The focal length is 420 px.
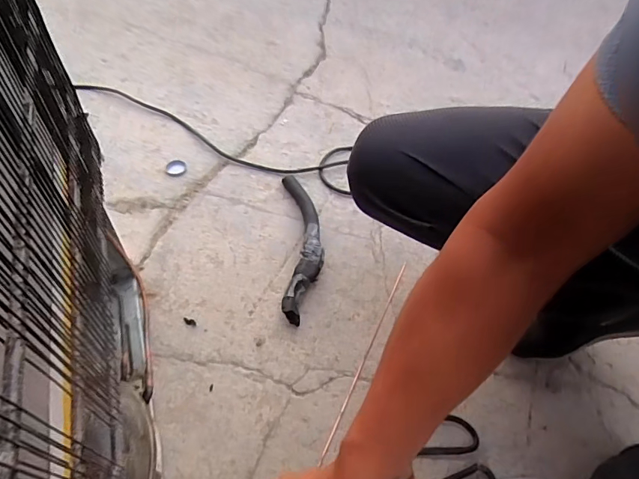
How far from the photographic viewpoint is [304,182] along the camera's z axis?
0.833m

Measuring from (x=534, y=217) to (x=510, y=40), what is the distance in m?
1.218

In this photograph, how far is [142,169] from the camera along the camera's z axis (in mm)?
823

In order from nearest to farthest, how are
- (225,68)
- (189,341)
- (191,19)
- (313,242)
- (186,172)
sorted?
(189,341), (313,242), (186,172), (225,68), (191,19)

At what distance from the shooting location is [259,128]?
36.30 inches

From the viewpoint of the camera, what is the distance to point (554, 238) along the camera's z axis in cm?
27.7

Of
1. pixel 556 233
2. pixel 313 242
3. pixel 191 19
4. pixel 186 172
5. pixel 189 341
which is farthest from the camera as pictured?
pixel 191 19

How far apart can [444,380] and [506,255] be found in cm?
10.5

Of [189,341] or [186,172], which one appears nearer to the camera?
[189,341]

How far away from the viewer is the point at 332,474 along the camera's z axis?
338 mm

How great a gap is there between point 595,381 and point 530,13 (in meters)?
1.283

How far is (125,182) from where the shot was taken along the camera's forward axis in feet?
2.609

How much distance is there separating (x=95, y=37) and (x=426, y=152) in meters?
1.035

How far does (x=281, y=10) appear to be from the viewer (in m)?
1.245

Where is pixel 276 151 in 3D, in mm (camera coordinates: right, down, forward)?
(-90, -184, 881)

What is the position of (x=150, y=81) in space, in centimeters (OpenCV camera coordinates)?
(-40.0, -37.3, 99.1)

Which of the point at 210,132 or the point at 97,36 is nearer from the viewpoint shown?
the point at 210,132

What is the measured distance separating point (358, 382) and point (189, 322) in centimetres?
26.8

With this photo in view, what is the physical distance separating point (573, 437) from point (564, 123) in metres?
0.518

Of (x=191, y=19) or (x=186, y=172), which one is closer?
(x=186, y=172)

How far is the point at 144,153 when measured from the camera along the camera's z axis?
2.797 ft

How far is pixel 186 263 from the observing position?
70.4cm

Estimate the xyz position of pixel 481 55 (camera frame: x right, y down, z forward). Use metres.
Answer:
(0.456, -0.520, 1.203)
